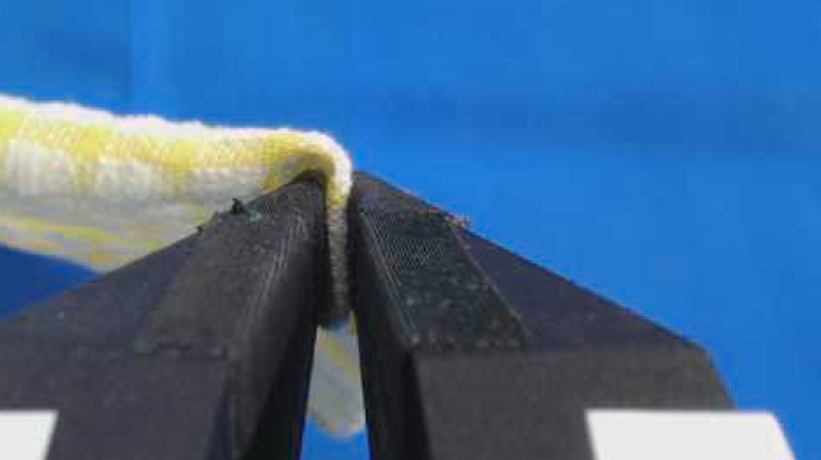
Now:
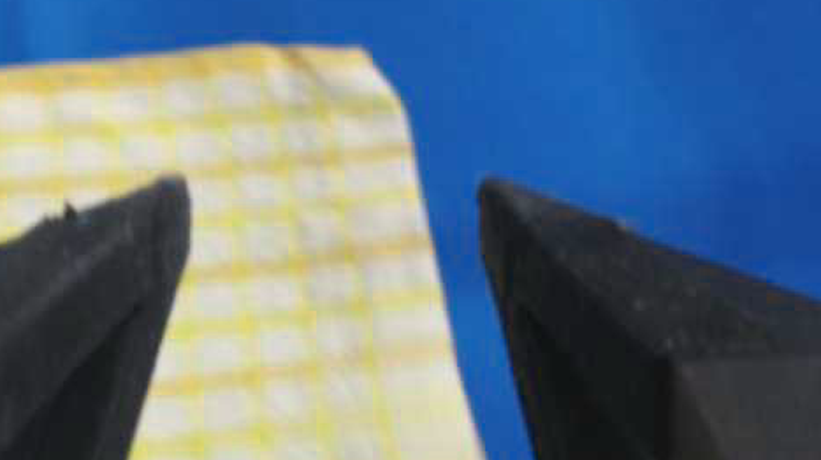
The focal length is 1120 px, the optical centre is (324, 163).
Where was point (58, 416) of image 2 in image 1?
on the gripper
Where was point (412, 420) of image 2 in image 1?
hidden
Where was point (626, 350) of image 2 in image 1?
on the gripper
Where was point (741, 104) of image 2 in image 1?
[696, 30]
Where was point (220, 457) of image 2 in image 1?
hidden
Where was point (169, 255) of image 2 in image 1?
on the gripper
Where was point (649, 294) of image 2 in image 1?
on the gripper
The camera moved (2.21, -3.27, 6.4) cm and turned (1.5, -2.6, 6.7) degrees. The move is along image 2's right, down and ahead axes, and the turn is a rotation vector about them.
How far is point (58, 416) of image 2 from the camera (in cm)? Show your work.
Same point in image 1: it moves with the camera, so can't triangulate
Depth by eye ~ 13.3 cm
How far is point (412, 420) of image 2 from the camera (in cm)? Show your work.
Same point in image 1: hidden, so can't triangulate
Depth by eye ~ 24.6 cm
